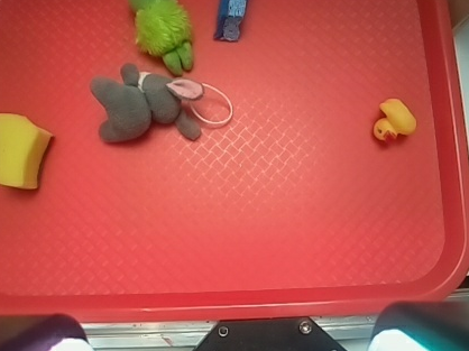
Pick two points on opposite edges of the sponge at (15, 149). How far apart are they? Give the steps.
True size: about 5.6 cm
Endpoints: (10, 186), (21, 116)
Size in pixels = sqrt((21 - 10)^2 + (186 - 116)^2) = 71 px
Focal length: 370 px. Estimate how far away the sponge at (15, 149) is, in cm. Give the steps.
Distance from the camera = focal length * true size / size in pixels = 370 * 5.6 / 71 = 29.2 cm
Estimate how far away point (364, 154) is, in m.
0.31
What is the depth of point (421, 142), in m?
0.31
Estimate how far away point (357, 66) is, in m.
0.32
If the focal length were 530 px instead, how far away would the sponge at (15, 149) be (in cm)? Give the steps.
Distance from the camera = focal length * true size / size in pixels = 530 * 5.6 / 71 = 41.8 cm
